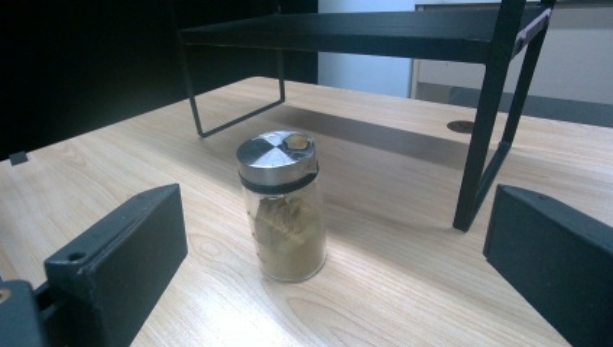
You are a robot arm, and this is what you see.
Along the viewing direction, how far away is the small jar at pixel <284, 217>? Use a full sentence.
From the lens, the small jar at pixel <284, 217> is about 28.1 centimetres away.

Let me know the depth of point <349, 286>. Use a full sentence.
The camera is separated from point <349, 286> by 30.3 centimetres.

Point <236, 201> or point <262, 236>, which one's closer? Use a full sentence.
Looking at point <262, 236> and point <236, 201>, the camera sits closer to point <262, 236>.

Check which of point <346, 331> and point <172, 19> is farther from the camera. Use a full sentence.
In terms of distance to the camera, between point <346, 331> and point <172, 19> the larger belongs to point <172, 19>.

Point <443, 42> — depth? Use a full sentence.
The camera depth at point <443, 42> is 28.5 centimetres.

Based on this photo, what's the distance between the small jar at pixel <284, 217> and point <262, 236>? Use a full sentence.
distance from the small jar at pixel <284, 217> to point <262, 236> is roughly 3.2 centimetres

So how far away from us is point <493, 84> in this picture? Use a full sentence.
The camera sees point <493, 84> at a depth of 27.4 centimetres.

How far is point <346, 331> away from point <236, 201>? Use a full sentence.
A straight line from point <346, 331> to point <236, 201> would be 24.1 centimetres long.

